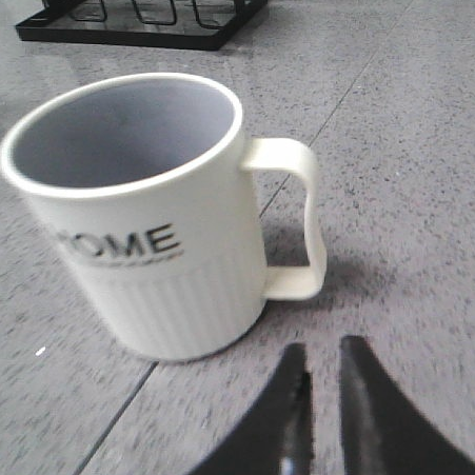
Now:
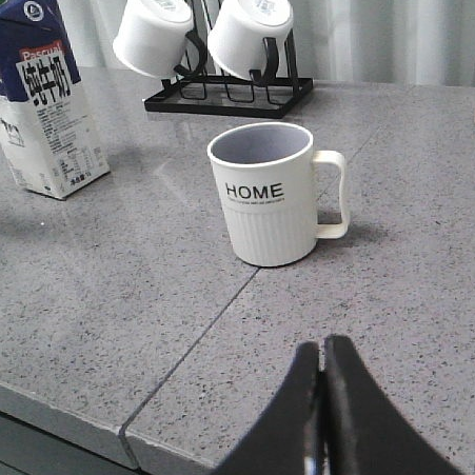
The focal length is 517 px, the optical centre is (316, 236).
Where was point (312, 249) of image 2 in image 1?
[257, 317]
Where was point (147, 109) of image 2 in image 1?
[22, 37]
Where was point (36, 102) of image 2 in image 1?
out of view
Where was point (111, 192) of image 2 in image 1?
out of view
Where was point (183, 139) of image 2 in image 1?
[65, 86]
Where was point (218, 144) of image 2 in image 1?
[41, 126]
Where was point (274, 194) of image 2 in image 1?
[157, 247]
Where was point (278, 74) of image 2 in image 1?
out of view
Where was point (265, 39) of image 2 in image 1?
out of view
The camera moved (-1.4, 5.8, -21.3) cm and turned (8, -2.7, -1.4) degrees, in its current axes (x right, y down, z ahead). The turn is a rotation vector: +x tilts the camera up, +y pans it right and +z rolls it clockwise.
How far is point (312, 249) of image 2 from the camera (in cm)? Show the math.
Match in image 1: (257, 317)
Lens distortion: small
Corrected for the turn = (257, 317) rotated by (-8, 2.7, 1.4) degrees = (277, 391)
Parallax in y = 391 - 249 = 142 px
Pixels from centre = 391 - 236 = 155 px
Depth = (focal length * move down - pixels from centre * move ahead) / parallax = (517 * 5.8 - 155 * (-21.3)) / 142 = (2998.6 - (-3301.5)) / 142 = 6300.1 / 142 = 44.4 cm
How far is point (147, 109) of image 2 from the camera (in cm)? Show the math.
Match in image 1: (22, 37)
Lens distortion: small
Corrected for the turn = (22, 37) rotated by (-8, 2.7, 1.4) degrees = (69, 114)
Parallax in x = 69 - 147 = -78 px
Pixels from centre = 69 - 316 = -247 px
Depth = (focal length * move right - pixels from centre * move ahead) / parallax = (517 * (-1.4) - (-247) * (-21.3)) / (-78) = (-723.8 - 5261.1) / (-78) = -5984.9 / (-78) = 76.7 cm
